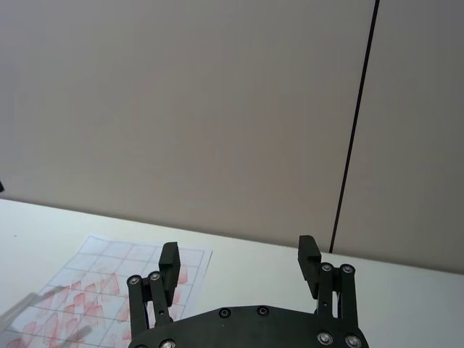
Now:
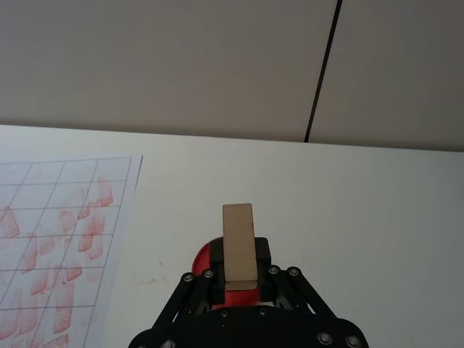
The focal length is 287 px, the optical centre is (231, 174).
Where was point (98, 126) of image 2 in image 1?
[180, 226]
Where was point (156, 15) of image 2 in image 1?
[236, 161]
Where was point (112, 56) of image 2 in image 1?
[203, 181]
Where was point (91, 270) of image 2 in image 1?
hidden
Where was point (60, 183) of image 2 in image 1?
[151, 263]
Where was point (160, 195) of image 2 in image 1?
[222, 280]
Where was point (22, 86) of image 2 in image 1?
[138, 195]
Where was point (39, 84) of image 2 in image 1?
[150, 194]
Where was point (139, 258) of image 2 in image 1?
hidden
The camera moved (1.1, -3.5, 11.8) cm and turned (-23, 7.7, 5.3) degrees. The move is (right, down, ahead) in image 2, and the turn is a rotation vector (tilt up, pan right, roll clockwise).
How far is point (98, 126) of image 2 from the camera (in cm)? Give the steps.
Same point in image 1: (180, 226)
Lens distortion: small
Without the rotation = (180, 226) rotated by (23, -7.7, -5.3) degrees = (138, 116)
Parallax in x = 138 - 98 = 40 px
Pixels from centre = 138 - 231 = -93 px
Depth = (focal length * move right - pixels from centre * move ahead) / parallax = (287 * 1.1 - (-93) * 11.8) / 40 = (315.7 - (-1097.4)) / 40 = 1413.1 / 40 = 35.3 cm
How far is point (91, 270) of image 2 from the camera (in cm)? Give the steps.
Same point in image 1: hidden, so can't triangulate
Depth: about 24.2 cm
